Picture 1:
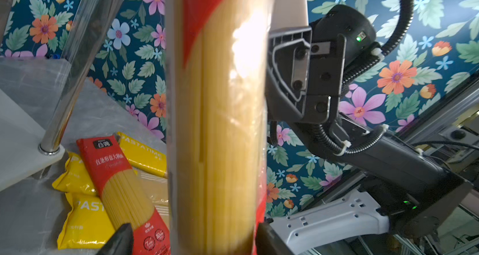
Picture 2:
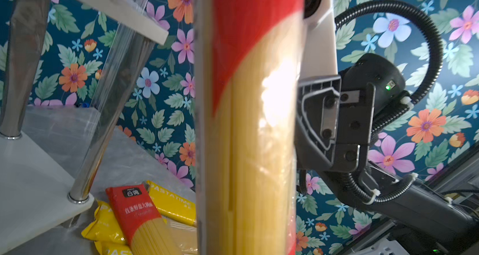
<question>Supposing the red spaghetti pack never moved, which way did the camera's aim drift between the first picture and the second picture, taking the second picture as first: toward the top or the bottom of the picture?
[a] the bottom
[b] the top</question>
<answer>[a] the bottom</answer>
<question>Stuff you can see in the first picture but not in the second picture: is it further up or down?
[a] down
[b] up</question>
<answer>[a] down</answer>
